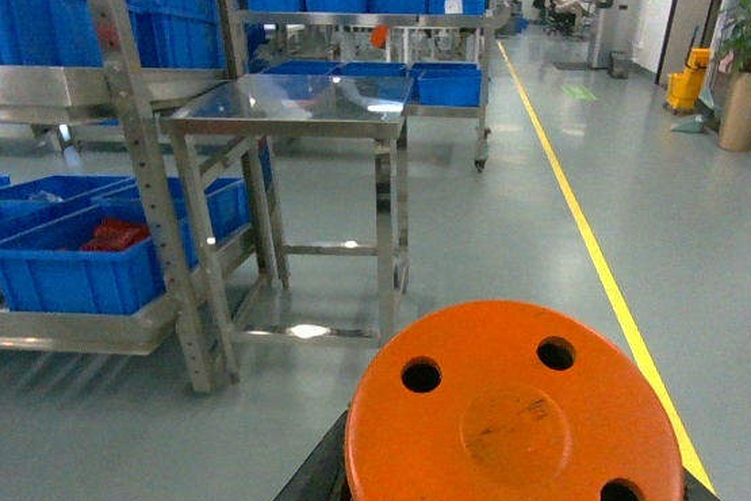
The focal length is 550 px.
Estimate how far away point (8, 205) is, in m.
1.657
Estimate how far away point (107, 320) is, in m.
1.266
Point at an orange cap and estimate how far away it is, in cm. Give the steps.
Pixel: (512, 451)
Opposite edges: (347, 457), (679, 457)
Span in pixels = 679 - 347 = 332 px
Real span ≈ 4.3 cm
Depth = focal length × real span / span in pixels = 550 × 4.3 / 332 = 7.1 cm
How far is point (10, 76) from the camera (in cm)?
97.3
